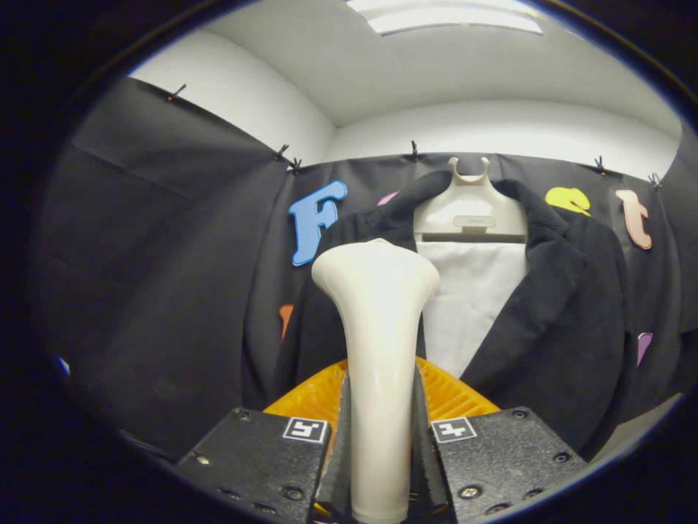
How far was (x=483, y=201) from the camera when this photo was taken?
240 millimetres

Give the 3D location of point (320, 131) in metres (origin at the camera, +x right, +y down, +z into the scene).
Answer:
(-0.315, -1.352, 1.810)

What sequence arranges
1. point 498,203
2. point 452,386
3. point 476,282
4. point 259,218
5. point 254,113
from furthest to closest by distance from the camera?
point 254,113, point 259,218, point 498,203, point 476,282, point 452,386

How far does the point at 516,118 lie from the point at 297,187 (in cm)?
140.1

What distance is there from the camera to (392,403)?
0.297ft

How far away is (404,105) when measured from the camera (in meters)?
1.519

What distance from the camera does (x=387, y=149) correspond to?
4.295ft

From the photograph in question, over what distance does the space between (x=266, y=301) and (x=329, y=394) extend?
787 mm

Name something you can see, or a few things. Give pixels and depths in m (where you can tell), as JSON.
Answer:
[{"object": "black jacket", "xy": [568, 313], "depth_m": 0.126}, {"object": "white hanger", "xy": [471, 208]}, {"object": "cream garment steamer", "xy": [378, 342], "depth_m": 0.113}]

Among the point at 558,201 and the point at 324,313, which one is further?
the point at 558,201

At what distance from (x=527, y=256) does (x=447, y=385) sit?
164 mm

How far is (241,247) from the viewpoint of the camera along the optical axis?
31.98 inches

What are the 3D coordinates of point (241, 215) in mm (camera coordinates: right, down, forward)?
(-422, -205, 826)

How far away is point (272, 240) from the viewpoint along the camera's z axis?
91.8 cm

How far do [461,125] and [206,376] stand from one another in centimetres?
190.5

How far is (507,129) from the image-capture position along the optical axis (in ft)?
2.980

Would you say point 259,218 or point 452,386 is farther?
point 259,218

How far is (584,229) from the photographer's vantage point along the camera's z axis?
0.156 meters
